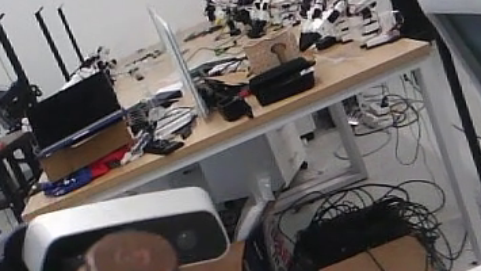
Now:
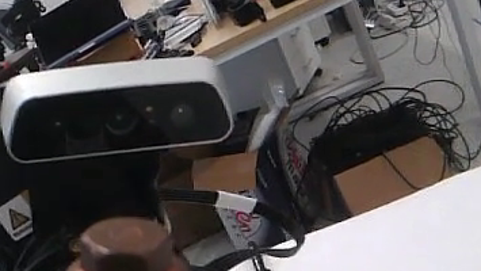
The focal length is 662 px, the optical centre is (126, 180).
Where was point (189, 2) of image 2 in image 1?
[180, 94]
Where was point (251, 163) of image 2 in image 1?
[238, 253]
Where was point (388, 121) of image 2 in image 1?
[371, 218]
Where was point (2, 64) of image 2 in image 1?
out of view
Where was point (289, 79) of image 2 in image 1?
[275, 172]
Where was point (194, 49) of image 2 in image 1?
[184, 141]
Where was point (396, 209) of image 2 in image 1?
out of view
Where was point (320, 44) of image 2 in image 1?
[305, 138]
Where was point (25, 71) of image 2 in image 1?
[18, 153]
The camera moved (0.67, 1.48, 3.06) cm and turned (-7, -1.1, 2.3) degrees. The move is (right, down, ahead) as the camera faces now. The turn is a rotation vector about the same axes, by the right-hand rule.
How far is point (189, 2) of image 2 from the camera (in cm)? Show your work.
Same point in image 1: (180, 94)
Lens distortion: small
Corrected for the turn = (180, 94) rotated by (7, 1.1, -2.3) degrees = (189, 7)
Disparity in y = 7 - 2 = 5 px, too small to triangulate
Estimated depth ≈ 249.0 cm
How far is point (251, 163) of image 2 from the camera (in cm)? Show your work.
Same point in image 1: (238, 253)
Lens distortion: small
Corrected for the turn = (238, 253) rotated by (7, 1.1, -2.3) degrees = (252, 167)
Disparity in y = 167 - 163 = 4 px, too small to triangulate
Estimated depth ≈ 200.3 cm
